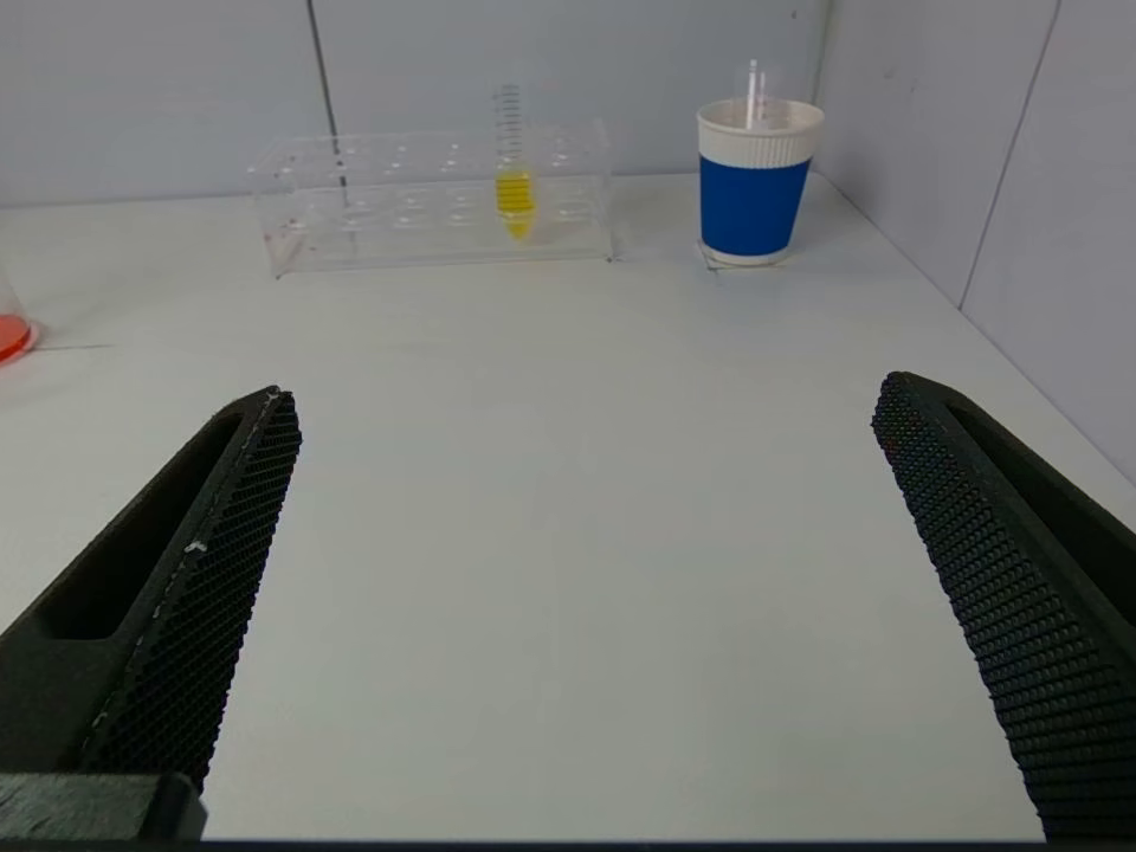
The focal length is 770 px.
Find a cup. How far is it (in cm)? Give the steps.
Pixel: (755, 157)
Edges: (701, 182), (804, 182)
Span in the image = 804 − 701 = 103 px
Real span ≈ 6.2 cm
Depth = focal length × real span / span in the image = 770 × 6.2 / 103 = 46.3 cm
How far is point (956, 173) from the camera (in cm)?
45.1
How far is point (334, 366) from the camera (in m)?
0.43
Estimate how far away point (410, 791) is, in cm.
23.1
